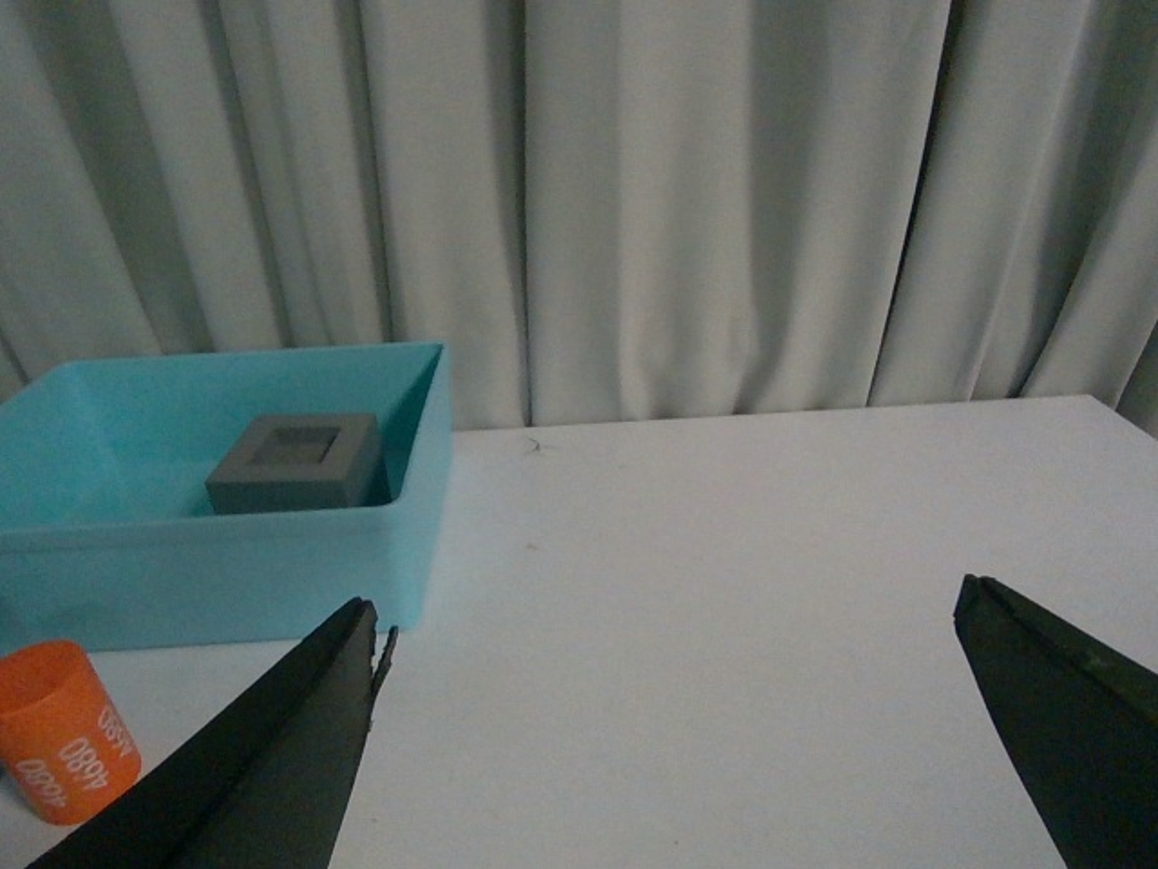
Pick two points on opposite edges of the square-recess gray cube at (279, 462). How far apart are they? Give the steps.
Actual size ≈ 10.9 cm
Endpoints: (218, 466), (381, 457)
Apparent size = √((381 - 218)² + (466 - 457)²) = 163 px
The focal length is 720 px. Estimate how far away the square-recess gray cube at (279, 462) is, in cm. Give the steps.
Depth = focal length · actual size / apparent size = 720 · 10.9 / 163 = 48.1 cm
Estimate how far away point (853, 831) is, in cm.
34.3
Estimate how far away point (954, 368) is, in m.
0.68
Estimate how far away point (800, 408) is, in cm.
70.2
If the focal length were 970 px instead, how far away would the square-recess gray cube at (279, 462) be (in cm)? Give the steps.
Depth = focal length · actual size / apparent size = 970 · 10.9 / 163 = 64.9 cm
